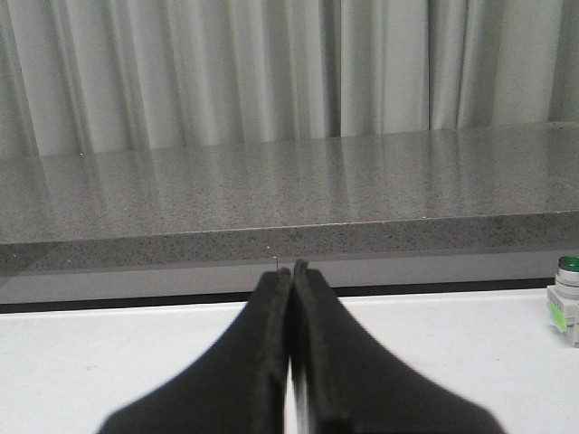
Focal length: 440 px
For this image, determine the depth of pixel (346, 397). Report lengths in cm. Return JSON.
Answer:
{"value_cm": 6.4}
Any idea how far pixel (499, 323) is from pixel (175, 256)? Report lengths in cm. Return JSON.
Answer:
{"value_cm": 37.0}
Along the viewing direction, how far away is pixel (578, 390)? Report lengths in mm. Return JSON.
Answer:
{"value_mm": 363}
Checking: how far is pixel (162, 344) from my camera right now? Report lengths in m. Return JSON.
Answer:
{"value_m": 0.483}
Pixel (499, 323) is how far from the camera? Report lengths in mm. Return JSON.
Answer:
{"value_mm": 464}
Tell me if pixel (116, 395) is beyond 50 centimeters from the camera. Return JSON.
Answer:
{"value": false}
